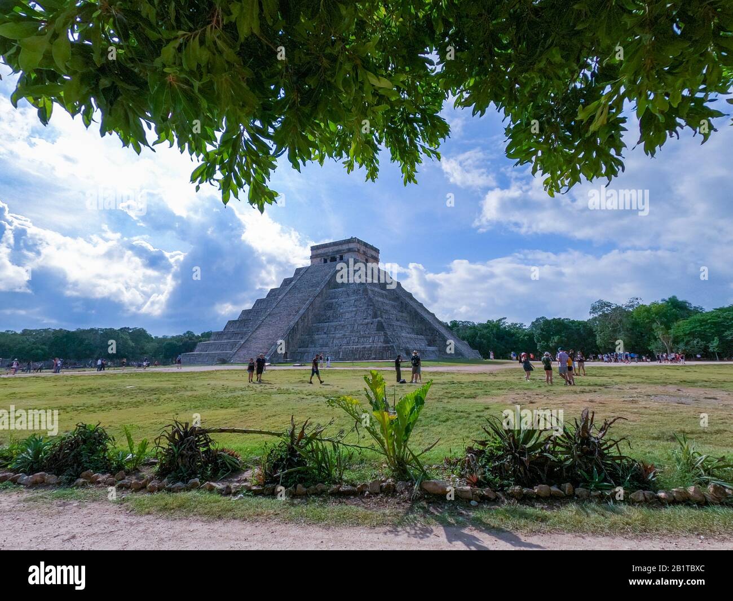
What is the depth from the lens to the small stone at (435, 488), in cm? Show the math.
Edges: (420, 486), (448, 488)
Real size across the view ~ 28.0 cm
Size in pixels = sqrt((448 - 420)**2 + (488 - 486)**2) = 28 px
Focal length ~ 390 px
Depth = focal length * real size / size in pixels = 390 * 28.0 / 28 = 390.0 cm
